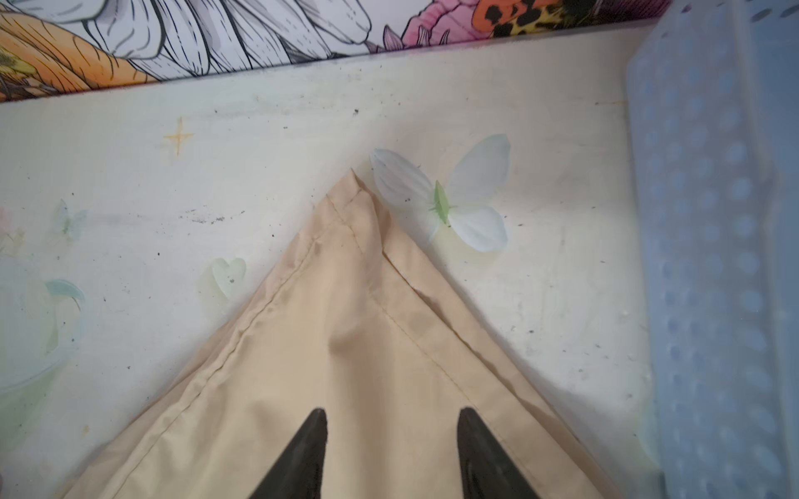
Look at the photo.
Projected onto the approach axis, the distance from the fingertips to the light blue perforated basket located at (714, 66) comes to 8.6 centimetres.
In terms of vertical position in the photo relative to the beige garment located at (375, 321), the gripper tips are further down.
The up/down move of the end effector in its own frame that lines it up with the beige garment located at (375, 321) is 4.4 centimetres down.
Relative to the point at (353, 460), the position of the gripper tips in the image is higher.
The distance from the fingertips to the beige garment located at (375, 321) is 11.8 centimetres.
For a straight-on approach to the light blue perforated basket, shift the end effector 14.6 centimetres right and 10.5 centimetres up.
